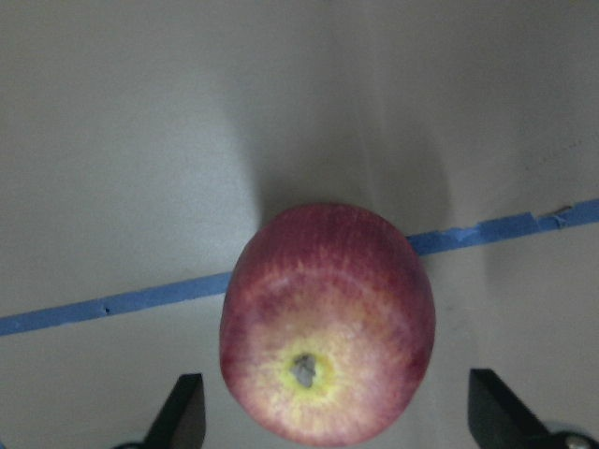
Input: Before grasping the apple at <328, 322>, what lateral and vertical alignment move is needed?
Output: left by 0.2 in and up by 1.3 in
